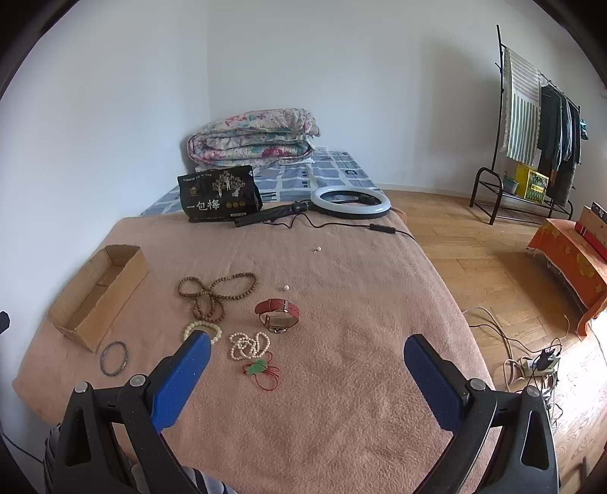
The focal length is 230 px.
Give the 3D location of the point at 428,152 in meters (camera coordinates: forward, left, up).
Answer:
(1.564, -1.004, 0.910)

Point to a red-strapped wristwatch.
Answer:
[278, 314]

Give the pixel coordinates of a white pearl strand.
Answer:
(249,345)

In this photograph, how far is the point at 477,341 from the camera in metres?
0.63

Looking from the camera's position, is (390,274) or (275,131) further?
(275,131)

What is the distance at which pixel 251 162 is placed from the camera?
1199 mm

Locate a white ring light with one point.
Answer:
[350,201]

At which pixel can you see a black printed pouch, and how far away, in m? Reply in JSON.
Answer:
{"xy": [219, 197], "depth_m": 0.603}

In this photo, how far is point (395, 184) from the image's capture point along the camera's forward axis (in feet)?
5.75

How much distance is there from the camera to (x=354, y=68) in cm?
121.3

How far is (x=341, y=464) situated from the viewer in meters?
0.18

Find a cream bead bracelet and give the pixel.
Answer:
(203, 328)

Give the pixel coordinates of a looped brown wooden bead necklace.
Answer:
(214, 294)

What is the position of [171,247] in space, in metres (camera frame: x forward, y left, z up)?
(0.540, 0.350, 0.043)

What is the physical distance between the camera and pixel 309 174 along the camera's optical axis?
3.425 feet

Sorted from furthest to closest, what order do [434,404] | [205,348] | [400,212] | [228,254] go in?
[400,212] → [228,254] → [205,348] → [434,404]

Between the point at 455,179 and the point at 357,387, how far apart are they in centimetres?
210.7

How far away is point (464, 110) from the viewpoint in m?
1.28

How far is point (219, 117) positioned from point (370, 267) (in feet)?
5.40

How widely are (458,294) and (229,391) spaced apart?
93.1 centimetres

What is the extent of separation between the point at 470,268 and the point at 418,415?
1.01 m

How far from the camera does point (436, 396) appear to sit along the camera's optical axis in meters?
0.07

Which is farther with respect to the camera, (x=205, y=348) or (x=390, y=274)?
(x=390, y=274)
